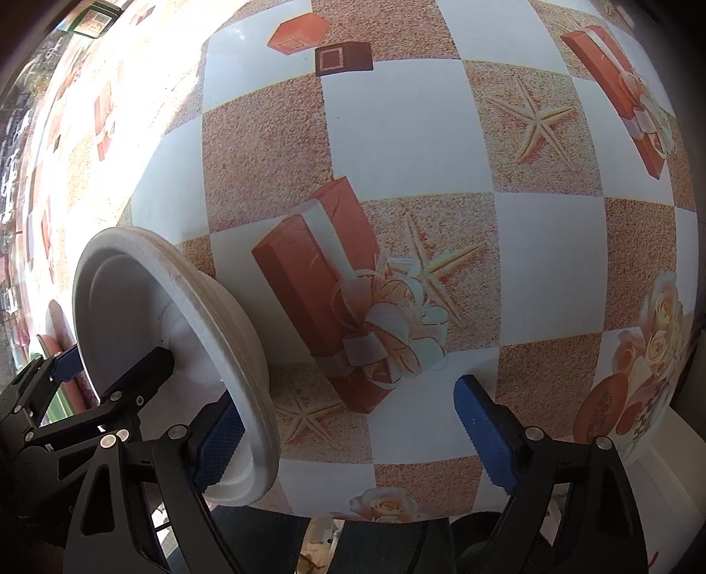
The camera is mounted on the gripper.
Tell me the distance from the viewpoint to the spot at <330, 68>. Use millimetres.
The depth of the spot at <330, 68> is 95 mm.
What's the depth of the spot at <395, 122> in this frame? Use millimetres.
The spot at <395, 122> appears at a camera distance of 99 mm.
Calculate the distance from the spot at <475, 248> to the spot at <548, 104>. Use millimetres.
The spot at <548, 104> lies at a distance from the spot at <475, 248> of about 89 mm.
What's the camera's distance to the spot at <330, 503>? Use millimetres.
The distance from the camera to the spot at <330, 503> comes out to 157 mm.
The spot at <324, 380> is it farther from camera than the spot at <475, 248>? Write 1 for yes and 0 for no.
1
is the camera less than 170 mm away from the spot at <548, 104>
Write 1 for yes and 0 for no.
1
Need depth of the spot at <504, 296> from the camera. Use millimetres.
The spot at <504, 296> has a depth from the camera of 110 mm.
